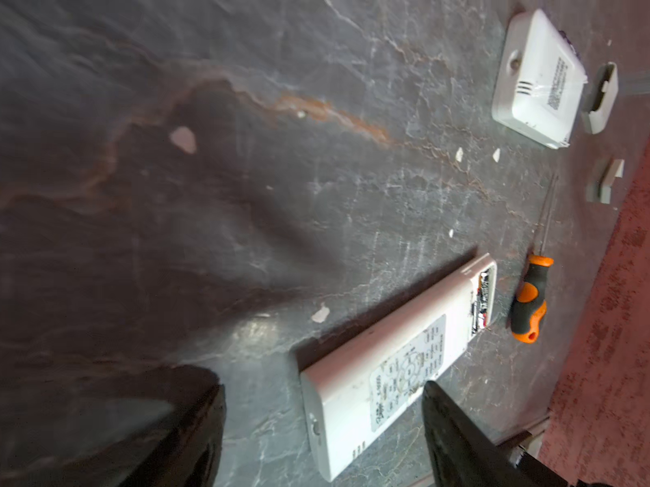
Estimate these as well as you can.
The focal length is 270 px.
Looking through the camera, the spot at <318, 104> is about ten centimetres away.
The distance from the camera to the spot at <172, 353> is eight centimetres.
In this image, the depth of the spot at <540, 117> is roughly eighteen centimetres.
